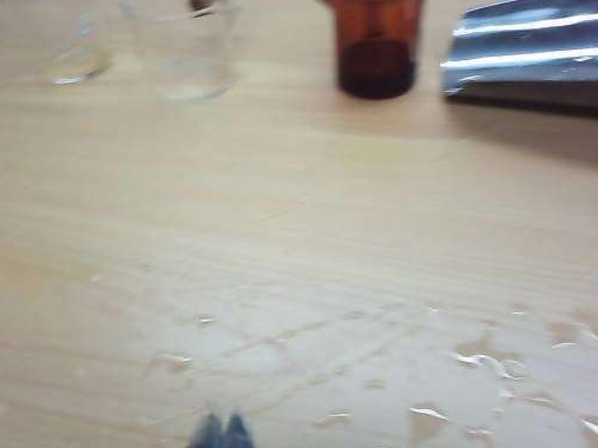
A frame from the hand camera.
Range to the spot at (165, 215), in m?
0.261 metres

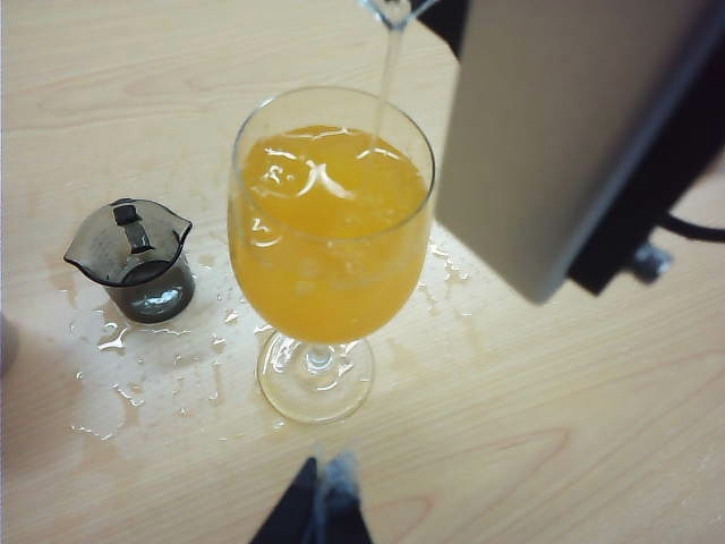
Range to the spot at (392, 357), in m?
0.345 metres

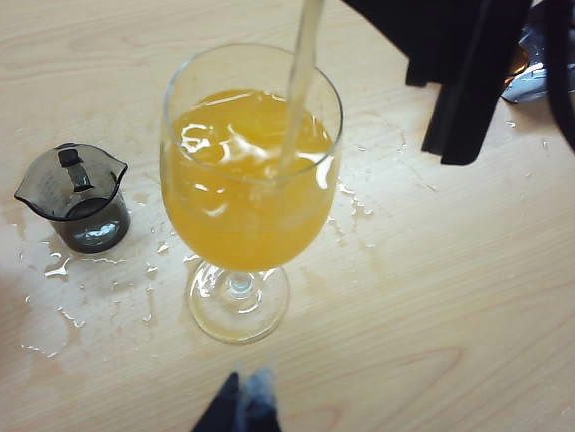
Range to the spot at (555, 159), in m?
0.437 metres

